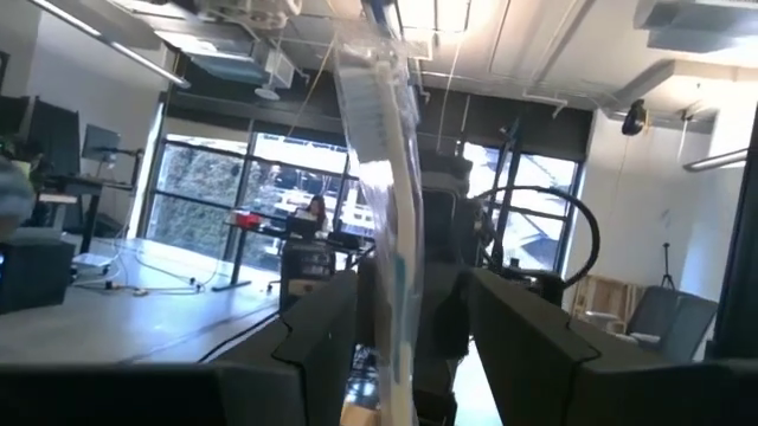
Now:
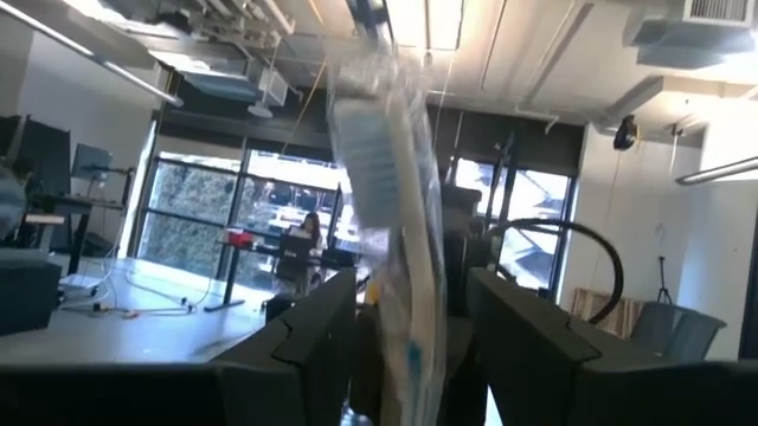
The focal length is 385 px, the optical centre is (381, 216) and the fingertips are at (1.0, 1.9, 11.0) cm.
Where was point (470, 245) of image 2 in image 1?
[458, 207]
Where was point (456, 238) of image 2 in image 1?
[444, 197]
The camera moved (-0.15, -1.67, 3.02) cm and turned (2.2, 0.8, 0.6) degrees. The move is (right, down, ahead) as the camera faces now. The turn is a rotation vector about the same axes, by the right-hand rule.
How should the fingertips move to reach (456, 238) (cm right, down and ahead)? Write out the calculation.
Match in image 1: (444, 197)
Lens distortion: small
Corrected for the turn = (444, 197) rotated by (-2.2, -0.8, -0.6) degrees = (438, 211)
Disparity in y = 211 - 238 = -27 px
Pixels from centre = 211 - 216 = -5 px
Depth = (focal length * move down - pixels from centre * move ahead) / disparity = (385 * (-1.67) - (-5) * 3.02) / (-27) = (-642.95 - (-15.1)) / (-27) = -627.85 / (-27) = 23.3 cm
Right of the camera = (x - centre x) * depth / focal length = (456 - 381) * 23.3 / 385 = 4.5 cm
Down from the camera = (y - centre y) * depth / focal length = (238 - 216) * 23.3 / 385 = 1.3 cm
Offset = (right, down, depth) - fingertips = (4.5, 1.3, 23.3) - (1.0, 1.9, 11.0) = (3.5, -0.6, 12.3) cm
Between the fingers? no
